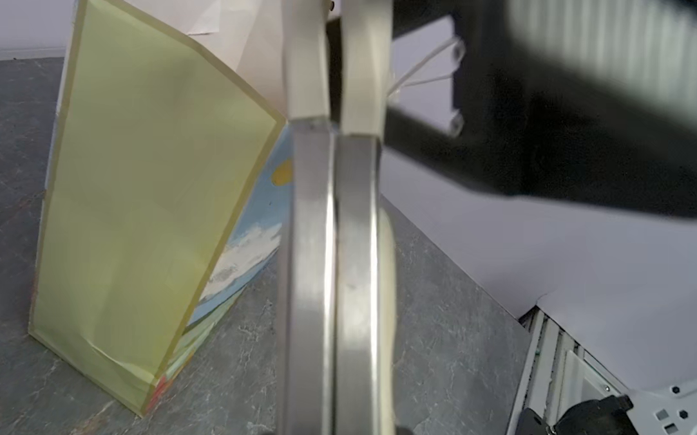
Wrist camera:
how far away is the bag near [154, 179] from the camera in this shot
22.4 centimeters

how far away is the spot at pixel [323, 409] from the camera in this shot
6.9 centimeters

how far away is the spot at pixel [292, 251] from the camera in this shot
7.1 centimeters

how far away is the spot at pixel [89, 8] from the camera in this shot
18.3 centimeters

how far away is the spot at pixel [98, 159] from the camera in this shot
22.6 centimeters

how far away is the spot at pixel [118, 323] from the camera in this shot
27.8 centimeters

